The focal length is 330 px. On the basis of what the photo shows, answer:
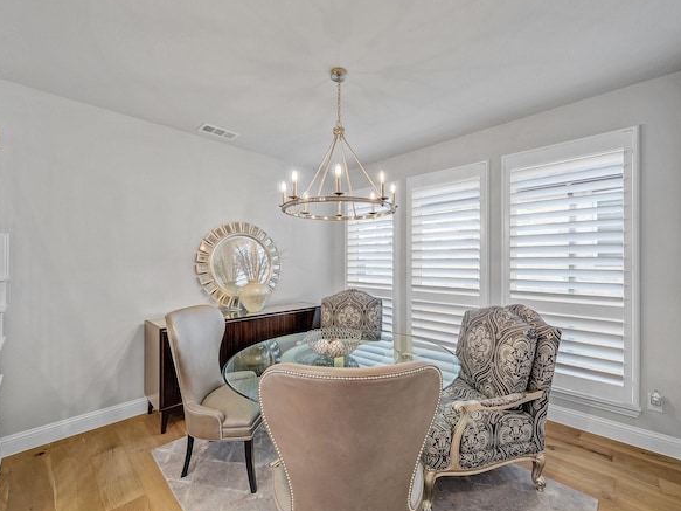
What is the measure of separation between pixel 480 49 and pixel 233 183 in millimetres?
2656

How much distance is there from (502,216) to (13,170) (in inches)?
154

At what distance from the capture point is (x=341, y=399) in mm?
958

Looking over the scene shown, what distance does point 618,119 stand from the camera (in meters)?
2.43

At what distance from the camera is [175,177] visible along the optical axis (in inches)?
128

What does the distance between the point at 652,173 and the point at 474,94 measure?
1.38m

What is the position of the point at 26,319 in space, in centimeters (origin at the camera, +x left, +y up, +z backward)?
(233, -48, -248)

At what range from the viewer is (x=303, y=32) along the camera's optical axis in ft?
6.09

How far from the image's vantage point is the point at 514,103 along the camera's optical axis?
266 centimetres

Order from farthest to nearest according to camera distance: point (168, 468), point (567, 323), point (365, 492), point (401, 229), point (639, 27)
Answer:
point (401, 229), point (567, 323), point (168, 468), point (639, 27), point (365, 492)

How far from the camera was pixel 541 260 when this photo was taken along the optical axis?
2.73 m

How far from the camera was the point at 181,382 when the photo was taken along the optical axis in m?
2.06

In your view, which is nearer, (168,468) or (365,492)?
(365,492)

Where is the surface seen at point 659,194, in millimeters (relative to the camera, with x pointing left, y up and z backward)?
(-2268, 430, -2265)

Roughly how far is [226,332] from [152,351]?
0.61 meters

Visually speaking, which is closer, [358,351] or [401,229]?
[358,351]

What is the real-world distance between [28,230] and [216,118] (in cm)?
166

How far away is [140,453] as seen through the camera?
238 cm

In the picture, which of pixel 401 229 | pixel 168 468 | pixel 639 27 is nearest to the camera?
pixel 639 27

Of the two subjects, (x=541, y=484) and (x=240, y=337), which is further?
(x=240, y=337)

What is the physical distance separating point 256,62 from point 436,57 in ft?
3.75

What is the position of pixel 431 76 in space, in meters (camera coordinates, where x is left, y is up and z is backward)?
(-0.64, 1.23, -2.28)

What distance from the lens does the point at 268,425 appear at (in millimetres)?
1104
